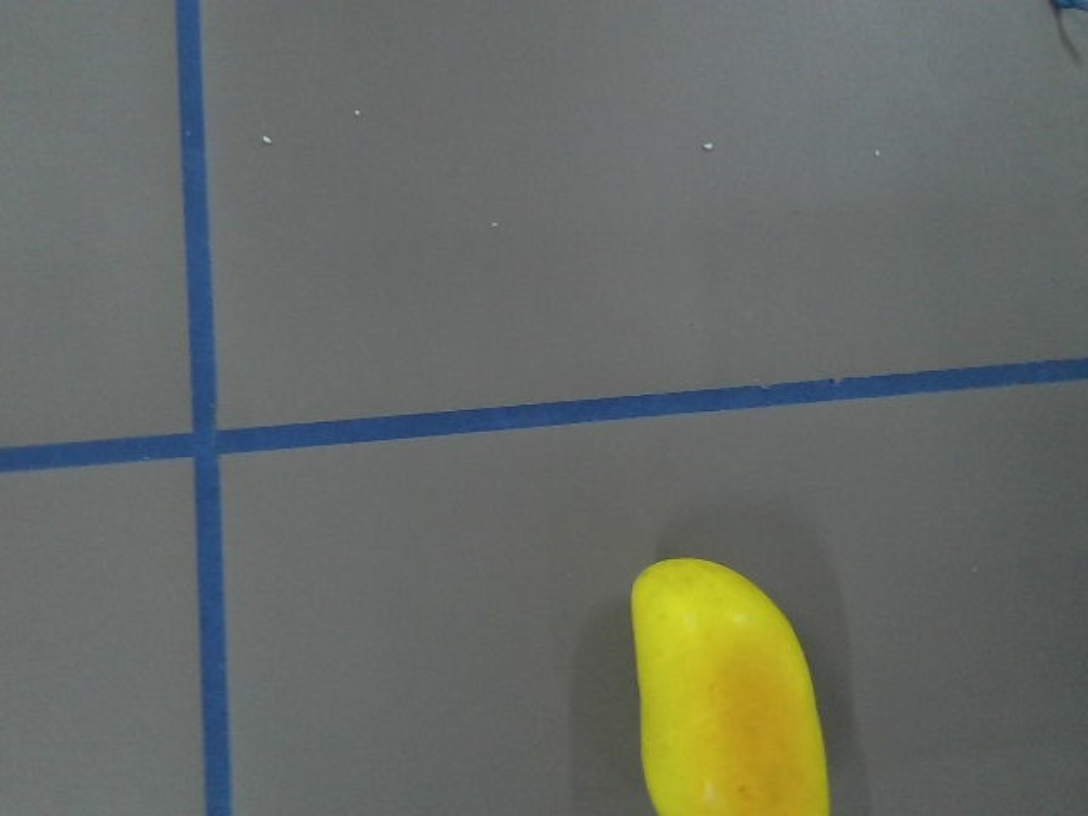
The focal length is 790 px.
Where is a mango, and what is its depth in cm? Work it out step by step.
Location: (731, 721)
Edges: (639, 694), (810, 682)
Span in pixels = √((810 − 639)² + (694 − 682)²) = 171 px
Actual span ≈ 6.3 cm
Distance from the camera = focal length × actual span ÷ span in pixels = 790 × 6.3 ÷ 171 = 29.1 cm
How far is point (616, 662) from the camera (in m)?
0.332
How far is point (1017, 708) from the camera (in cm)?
34.7
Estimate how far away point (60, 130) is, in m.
0.331
